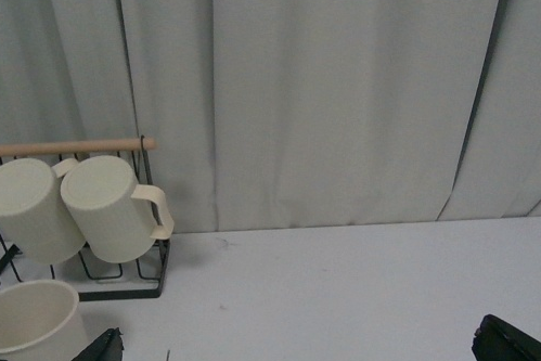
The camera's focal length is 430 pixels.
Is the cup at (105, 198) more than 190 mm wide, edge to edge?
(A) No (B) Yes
A

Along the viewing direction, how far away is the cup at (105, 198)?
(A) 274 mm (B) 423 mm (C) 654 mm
B

